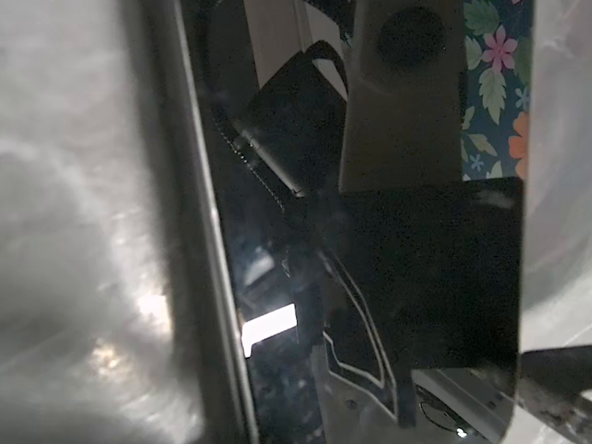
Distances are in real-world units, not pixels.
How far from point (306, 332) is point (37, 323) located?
4.7cm

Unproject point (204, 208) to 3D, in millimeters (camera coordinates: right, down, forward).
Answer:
(-15, -2, 80)

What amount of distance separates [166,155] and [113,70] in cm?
1.4

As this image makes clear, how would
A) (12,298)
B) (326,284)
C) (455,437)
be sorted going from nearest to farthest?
(12,298)
(326,284)
(455,437)

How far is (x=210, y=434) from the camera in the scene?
94mm

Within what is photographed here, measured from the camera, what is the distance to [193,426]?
91 millimetres

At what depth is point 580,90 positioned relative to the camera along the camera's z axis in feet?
0.467

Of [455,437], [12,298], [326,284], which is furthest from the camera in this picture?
[455,437]

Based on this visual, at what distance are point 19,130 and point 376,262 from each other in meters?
0.063

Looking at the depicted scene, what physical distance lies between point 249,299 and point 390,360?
0.111ft

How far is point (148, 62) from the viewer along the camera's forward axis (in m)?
0.070

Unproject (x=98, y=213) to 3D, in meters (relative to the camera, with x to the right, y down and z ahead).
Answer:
(-0.029, -0.001, 0.071)

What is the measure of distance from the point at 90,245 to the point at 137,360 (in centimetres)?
2.1

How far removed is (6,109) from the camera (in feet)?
0.200

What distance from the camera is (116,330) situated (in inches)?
3.04

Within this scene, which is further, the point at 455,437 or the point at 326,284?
the point at 455,437

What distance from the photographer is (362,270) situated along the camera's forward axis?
0.308 ft

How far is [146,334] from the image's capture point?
0.265 feet

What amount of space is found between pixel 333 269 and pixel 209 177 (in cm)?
2.9

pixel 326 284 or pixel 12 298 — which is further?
pixel 326 284

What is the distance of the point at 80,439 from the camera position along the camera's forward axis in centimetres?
7.8

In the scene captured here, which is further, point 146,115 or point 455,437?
point 455,437

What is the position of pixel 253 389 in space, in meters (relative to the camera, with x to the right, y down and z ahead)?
(-0.008, 0.030, 0.091)
